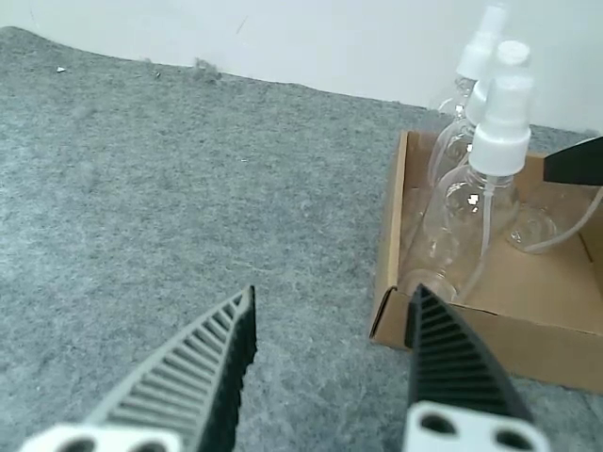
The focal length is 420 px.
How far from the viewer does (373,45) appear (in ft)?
1.660

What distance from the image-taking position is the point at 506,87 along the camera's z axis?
190 mm

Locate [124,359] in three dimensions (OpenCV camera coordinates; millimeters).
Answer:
(-99, 73, 240)

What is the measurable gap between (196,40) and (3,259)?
375 mm

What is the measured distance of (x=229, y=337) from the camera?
10.2 centimetres

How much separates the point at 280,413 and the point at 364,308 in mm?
86

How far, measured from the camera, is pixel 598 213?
31.3cm

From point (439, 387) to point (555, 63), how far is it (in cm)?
50.3

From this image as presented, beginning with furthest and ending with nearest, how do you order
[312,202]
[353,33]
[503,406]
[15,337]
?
[353,33], [312,202], [15,337], [503,406]

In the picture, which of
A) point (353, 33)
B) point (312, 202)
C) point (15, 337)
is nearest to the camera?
point (15, 337)

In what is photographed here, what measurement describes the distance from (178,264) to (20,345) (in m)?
0.101

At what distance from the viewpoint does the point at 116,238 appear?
0.307 meters

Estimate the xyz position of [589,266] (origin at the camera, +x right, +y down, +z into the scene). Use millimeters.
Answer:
(210, 27, 311)

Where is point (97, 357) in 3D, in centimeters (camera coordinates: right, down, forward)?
(-11.6, 7.3, 24.2)

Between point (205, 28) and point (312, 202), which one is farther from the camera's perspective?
point (205, 28)

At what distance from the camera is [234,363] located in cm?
10.0

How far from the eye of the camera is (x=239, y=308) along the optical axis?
0.376 ft

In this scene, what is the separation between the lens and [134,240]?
1.009 feet

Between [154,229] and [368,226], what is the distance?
6.41 inches

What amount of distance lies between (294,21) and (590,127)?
14.63 inches

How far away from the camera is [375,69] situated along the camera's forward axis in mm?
525

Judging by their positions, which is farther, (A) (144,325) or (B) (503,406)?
(A) (144,325)

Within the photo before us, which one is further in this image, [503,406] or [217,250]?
[217,250]
